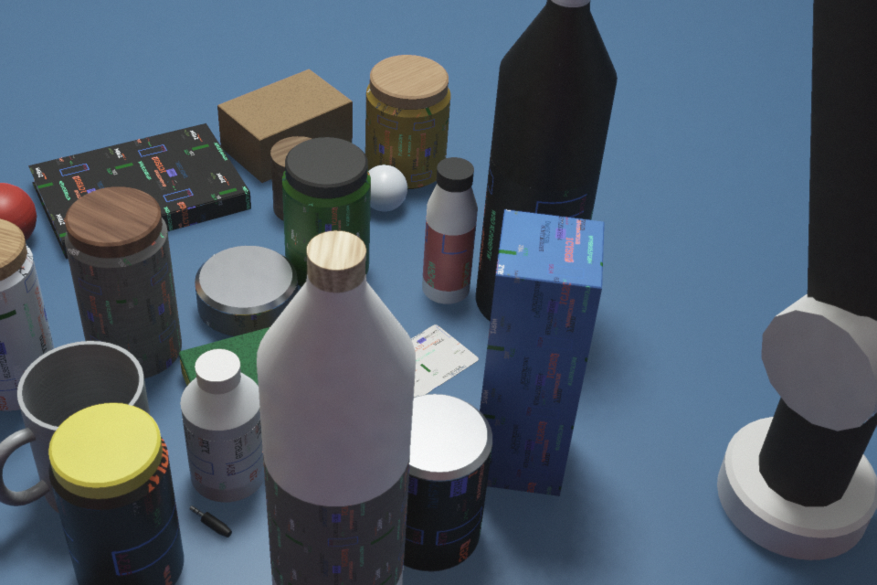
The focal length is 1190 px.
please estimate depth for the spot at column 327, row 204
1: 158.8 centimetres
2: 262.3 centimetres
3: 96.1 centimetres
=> 3
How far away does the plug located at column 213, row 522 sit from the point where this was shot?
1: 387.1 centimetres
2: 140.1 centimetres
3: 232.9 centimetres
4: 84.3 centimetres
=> 4
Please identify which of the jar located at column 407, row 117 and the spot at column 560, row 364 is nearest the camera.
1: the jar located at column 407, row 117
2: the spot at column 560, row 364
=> 2
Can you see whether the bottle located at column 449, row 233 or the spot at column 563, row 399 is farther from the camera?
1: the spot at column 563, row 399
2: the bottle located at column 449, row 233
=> 2
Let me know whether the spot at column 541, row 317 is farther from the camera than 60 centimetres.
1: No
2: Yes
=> 2
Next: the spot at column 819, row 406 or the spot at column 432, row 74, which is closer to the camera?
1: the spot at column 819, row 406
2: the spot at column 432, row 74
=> 1
